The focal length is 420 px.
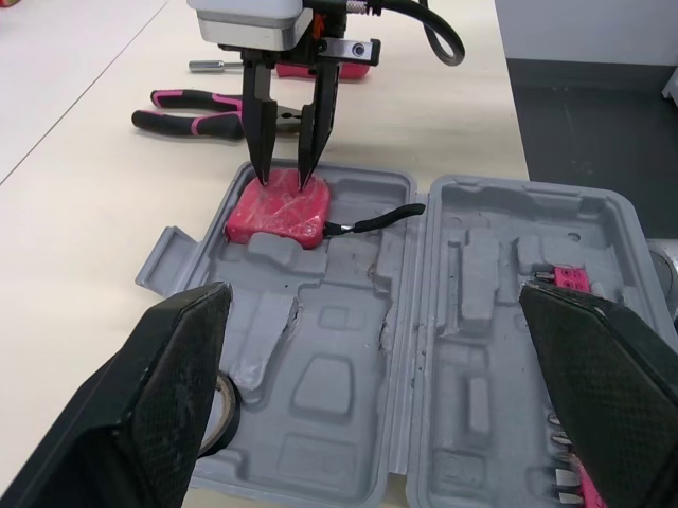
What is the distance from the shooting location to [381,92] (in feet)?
1.22

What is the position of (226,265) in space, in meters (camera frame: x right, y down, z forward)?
(-0.069, 0.007, 0.250)

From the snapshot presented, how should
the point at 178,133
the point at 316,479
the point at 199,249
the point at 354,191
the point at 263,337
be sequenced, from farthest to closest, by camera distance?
the point at 178,133 > the point at 354,191 > the point at 199,249 > the point at 263,337 > the point at 316,479

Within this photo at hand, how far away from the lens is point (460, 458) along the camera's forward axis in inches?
7.18

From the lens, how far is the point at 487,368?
0.21m

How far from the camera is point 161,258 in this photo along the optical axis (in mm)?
223

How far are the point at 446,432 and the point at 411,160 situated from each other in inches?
7.72

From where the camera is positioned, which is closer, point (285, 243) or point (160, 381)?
point (160, 381)

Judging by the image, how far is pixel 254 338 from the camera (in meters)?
0.21

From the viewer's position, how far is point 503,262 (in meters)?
0.24

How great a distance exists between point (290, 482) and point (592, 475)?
13.9cm

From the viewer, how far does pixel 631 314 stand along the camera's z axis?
0.236ft

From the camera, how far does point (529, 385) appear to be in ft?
0.66

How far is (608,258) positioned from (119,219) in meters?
0.31

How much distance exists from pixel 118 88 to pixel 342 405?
37.4 centimetres

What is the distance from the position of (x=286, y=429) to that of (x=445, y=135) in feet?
0.81

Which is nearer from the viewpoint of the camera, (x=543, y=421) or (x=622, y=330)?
(x=622, y=330)

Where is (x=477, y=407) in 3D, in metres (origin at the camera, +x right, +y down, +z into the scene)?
(0.061, 0.070, 0.188)

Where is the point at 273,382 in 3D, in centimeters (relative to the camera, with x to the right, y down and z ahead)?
(-3.3, 6.4, 20.5)

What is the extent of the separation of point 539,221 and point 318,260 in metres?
0.14

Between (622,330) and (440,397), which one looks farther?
(440,397)

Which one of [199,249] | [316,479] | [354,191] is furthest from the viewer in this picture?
[354,191]

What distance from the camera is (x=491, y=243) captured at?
0.775 feet
